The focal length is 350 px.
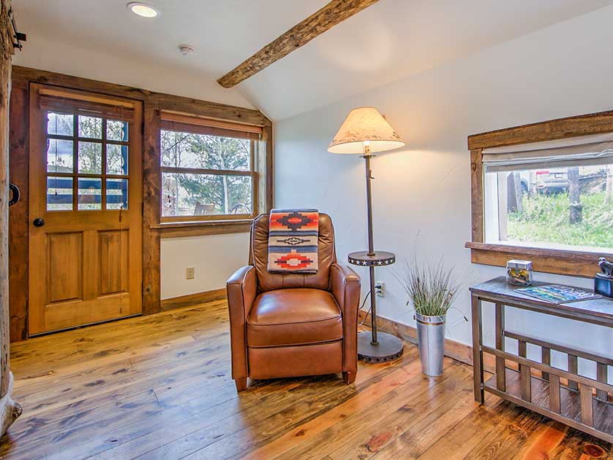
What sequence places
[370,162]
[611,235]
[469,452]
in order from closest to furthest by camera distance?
[469,452]
[611,235]
[370,162]

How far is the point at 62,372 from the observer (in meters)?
2.23

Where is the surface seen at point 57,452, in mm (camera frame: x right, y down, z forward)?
(-1029, 925, 1524)

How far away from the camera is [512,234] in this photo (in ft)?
6.96

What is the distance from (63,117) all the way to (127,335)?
1797mm

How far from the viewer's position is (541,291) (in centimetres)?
162

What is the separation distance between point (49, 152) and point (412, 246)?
2.87 meters

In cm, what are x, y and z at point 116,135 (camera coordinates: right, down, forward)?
(-162, -82, 312)

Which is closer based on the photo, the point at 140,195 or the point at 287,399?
the point at 287,399

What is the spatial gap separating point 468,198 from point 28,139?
3176 millimetres

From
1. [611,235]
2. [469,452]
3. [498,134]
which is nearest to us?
[469,452]

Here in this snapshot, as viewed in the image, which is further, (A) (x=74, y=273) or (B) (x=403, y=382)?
(A) (x=74, y=273)

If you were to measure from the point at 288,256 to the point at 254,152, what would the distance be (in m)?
1.98

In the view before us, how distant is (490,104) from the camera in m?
2.08

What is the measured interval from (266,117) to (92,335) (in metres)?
2.67

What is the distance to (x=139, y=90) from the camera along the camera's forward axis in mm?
3204

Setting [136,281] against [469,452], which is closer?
[469,452]

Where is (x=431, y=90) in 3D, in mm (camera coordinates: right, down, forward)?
(876, -972, 2405)

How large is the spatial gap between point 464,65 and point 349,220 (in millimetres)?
1483

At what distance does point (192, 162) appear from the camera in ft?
11.8

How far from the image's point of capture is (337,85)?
9.80 feet

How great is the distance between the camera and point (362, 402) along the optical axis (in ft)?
5.99

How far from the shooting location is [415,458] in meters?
1.41
